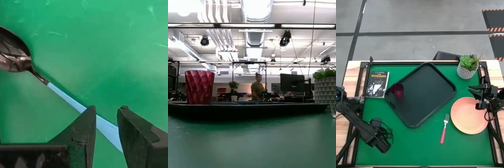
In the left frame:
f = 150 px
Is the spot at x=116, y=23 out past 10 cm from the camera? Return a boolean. True
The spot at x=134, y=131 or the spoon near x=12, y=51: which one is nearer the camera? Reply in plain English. Checking the spot at x=134, y=131 against the spoon near x=12, y=51, the one with less depth is the spot at x=134, y=131.
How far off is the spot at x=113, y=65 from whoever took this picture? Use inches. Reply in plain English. From the lens, the spot at x=113, y=65 is about 6.2 in away.
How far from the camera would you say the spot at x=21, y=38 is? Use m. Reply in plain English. In this image, the depth of the spot at x=21, y=38 is roughly 0.174 m.
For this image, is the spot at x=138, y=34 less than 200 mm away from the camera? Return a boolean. True
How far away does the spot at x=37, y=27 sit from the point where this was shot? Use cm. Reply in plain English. The spot at x=37, y=27 appears at a camera distance of 16.9 cm.
